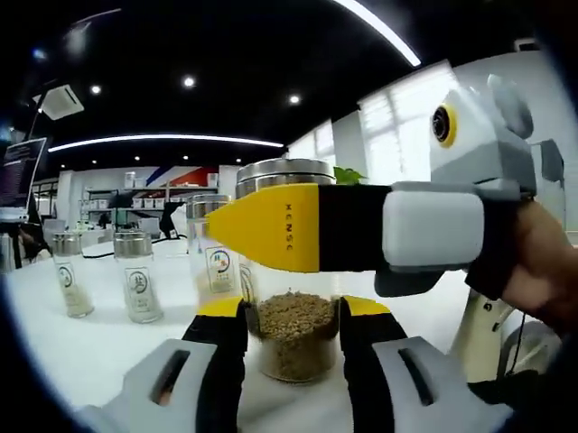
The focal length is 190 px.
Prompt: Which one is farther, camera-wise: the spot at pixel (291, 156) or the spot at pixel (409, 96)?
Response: The spot at pixel (291, 156)

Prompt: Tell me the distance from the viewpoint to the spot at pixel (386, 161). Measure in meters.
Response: 2.31 metres

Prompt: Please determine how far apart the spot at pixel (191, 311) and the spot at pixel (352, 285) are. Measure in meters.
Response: 0.21 metres

